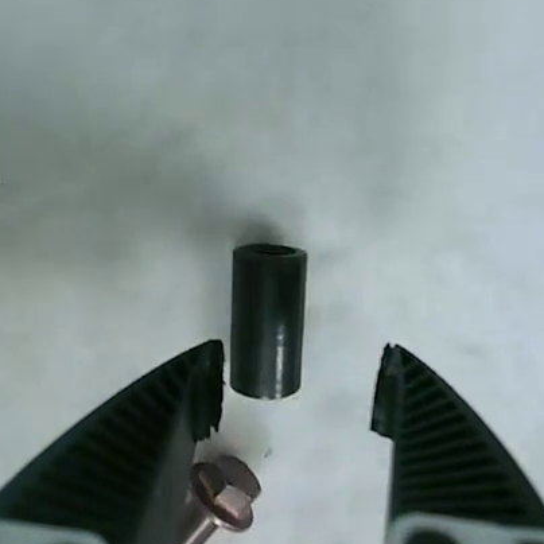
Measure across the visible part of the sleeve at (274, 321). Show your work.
Actual size: about 1.8 cm
Opposite edges: (230, 320), (303, 323)
Size in pixels = sqrt((303 - 230)^2 + (323 - 320)^2) = 73 px
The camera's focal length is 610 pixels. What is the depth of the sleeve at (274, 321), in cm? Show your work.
Distance from the camera = focal length * actual size / size in pixels = 610 * 1.8 / 73 = 15.0 cm
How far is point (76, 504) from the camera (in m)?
0.084
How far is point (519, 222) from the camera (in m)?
0.173
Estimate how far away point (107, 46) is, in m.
0.145
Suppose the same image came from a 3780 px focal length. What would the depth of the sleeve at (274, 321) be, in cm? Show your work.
Distance from the camera = focal length * actual size / size in pixels = 3780 * 1.8 / 73 = 93.2 cm
